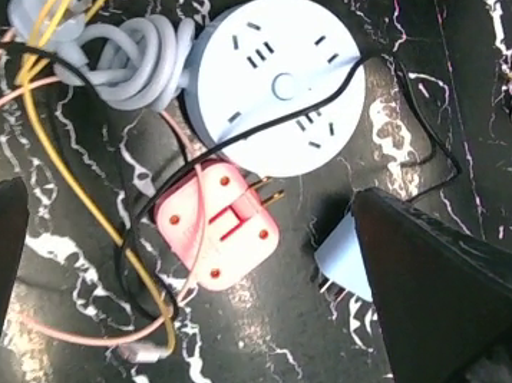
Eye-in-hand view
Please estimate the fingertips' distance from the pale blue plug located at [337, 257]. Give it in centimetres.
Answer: About 20.3 centimetres.
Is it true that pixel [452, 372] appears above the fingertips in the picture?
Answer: No.
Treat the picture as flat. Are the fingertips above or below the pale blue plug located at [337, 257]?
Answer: Above.
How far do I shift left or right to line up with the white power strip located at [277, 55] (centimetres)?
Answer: Right: 4.2 centimetres.
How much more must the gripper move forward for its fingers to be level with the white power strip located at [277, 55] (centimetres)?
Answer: About 14.3 centimetres.
